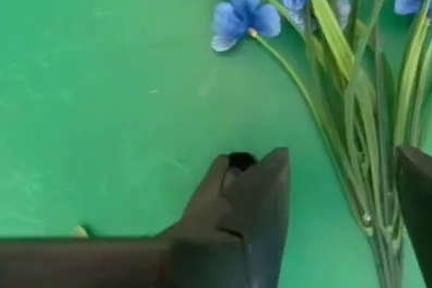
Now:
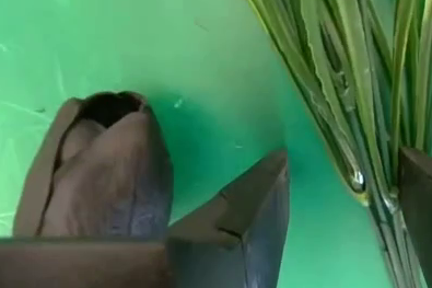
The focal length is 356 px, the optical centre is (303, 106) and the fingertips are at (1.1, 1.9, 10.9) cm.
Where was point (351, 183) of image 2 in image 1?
[362, 220]
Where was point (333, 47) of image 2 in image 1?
[358, 138]
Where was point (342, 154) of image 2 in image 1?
[358, 201]
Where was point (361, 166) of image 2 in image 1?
[369, 210]
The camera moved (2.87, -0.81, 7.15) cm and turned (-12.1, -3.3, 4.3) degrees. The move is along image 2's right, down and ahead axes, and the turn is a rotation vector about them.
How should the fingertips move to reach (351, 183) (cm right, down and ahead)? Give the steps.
Match in image 1: (362, 220)
Lens distortion: small
Corrected for the turn = (362, 220) rotated by (12.1, 3.3, -4.3) degrees = (386, 137)
Shift in y = 137 − 183 = -46 px
Pixels from centre = 137 − 106 = 31 px
Depth = (focal length × move down − pixels from centre × move ahead) / shift = (356 × (-0.81) − 31 × 7.15) / (-46) = (-288.36 − 221.65) / (-46) = -510.01 / (-46) = 11.1 cm
Right of the camera = (x − centre x) × depth / focal length = (351 − 303) × 11.1 / 356 = 1.5 cm
Down from the camera = (y − centre y) × depth / focal length = (183 − 106) × 11.1 / 356 = 2.4 cm
Offset = (right, down, depth) − fingertips = (1.5, 2.4, 11.1) − (1.1, 1.9, 10.9) = (0.4, 0.5, 0.2) cm
Would closing now pinch that exact spot? yes
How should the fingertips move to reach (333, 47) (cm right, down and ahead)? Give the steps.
Match in image 1: (358, 138)
Lens distortion: small
Corrected for the turn = (358, 138) rotated by (12.1, 3.3, -4.3) degrees = (379, 57)
Shift in x = 379 − 333 = 46 px
Pixels from centre = 379 − 303 = 76 px
Depth = (focal length × move right − pixels from centre × move ahead) / shift = (356 × 2.87 − 76 × 7.15) / 46 = (1021.72 − 543.4) / 46 = 478.32 / 46 = 10.4 cm
Right of the camera = (x − centre x) × depth / focal length = (333 − 303) × 10.4 / 356 = 0.9 cm
Down from the camera = (y − centre y) × depth / focal length = (47 − 106) × 10.4 / 356 = -1.7 cm
Offset = (right, down, depth) − fingertips = (0.9, -1.7, 10.4) − (1.1, 1.9, 10.9) = (-0.2, -3.6, -0.5) cm
Would closing now pinch that exact spot? no
